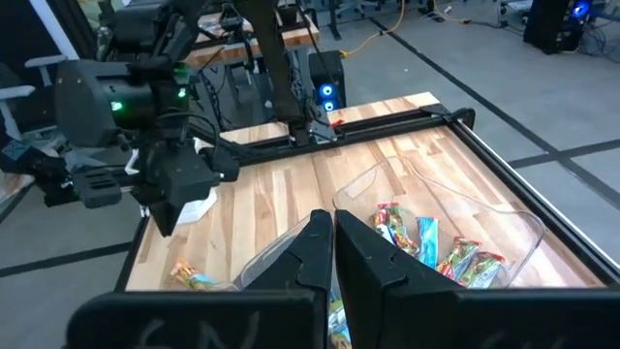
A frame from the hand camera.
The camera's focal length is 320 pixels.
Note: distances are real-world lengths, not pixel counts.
Measure the spot at <530, 239> to the spot at <85, 34>, straight line. Answer: 0.83 m
From the spot at <36, 27>, how far is the spot at <47, 225>? Answer: 1.60 m
Could you tell me how far apart the spot at <27, 47> and the spot at <294, 15> really are? Answer: 2.19 m
Of the spot at <85, 34> and the spot at <27, 47>, which sits deeper in the scene? Answer: the spot at <27, 47>
Who's closer to the camera, the spot at <109, 244> or the spot at <36, 27>? Answer: the spot at <109, 244>
Camera-to-spot at <294, 15> range? Answer: 1.77 m
what is distance of the spot at <47, 225> to the camera Answer: 2.07 m
